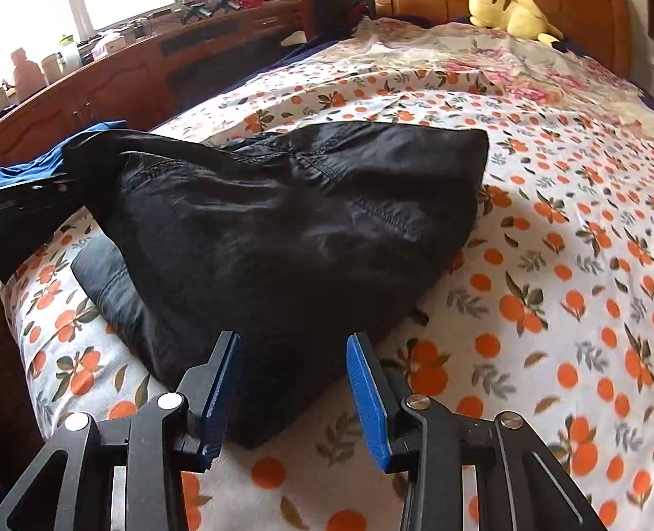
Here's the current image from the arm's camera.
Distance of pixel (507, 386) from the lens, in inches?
6.2 in
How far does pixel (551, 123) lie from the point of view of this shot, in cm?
48.8 cm
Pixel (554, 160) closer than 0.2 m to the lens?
No
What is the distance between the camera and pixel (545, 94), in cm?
68.3 cm
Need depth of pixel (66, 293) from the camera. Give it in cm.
24.2 cm
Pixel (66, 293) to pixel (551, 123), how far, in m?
0.824 m
